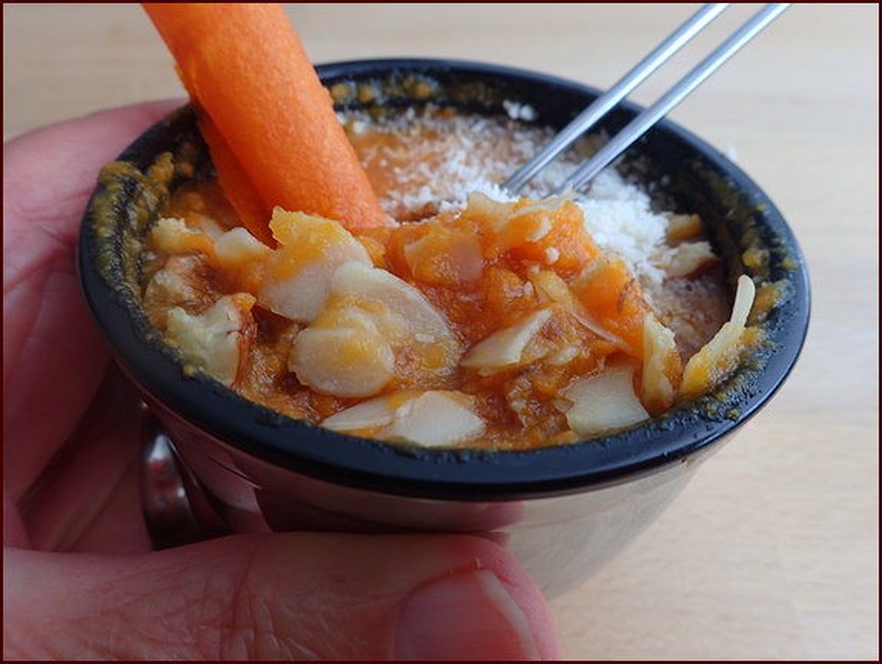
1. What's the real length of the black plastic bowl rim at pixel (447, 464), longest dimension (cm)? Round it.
10
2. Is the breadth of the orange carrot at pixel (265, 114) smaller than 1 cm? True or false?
false
